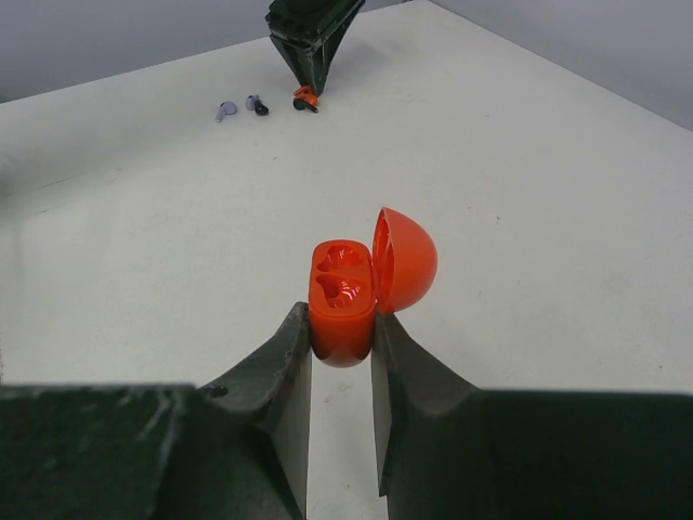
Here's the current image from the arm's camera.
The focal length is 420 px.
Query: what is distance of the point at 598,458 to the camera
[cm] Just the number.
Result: 3.1
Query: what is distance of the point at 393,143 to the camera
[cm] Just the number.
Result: 46.6
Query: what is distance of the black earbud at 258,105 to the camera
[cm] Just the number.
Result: 50.2
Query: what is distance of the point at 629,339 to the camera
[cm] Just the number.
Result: 30.9
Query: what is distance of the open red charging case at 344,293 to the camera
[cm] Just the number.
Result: 13.2
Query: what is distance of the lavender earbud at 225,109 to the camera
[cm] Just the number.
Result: 50.2
